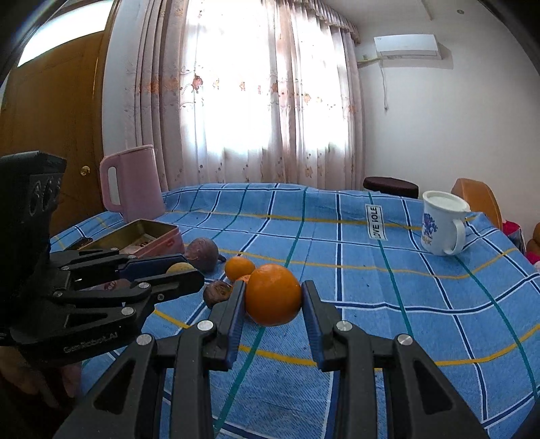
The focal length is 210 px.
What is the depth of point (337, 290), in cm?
23.4
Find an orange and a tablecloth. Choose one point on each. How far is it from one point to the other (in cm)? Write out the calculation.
Orange: at (272, 294), depth ≈ 10.5 cm
Tablecloth: at (439, 304), depth ≈ 18.3 cm
Offset in the image plane ≈ 21.4 cm
Depth offset = 18.3 - 10.5 = 7.8 cm
Distance = sqrt(offset in the image plane^2 + depth offset^2) = sqrt(21.4^2 + 7.8^2) = 22.8 cm
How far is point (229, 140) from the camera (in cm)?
127.2
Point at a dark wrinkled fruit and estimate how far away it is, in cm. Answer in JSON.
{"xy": [218, 293], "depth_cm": 20.9}
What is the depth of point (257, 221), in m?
0.452
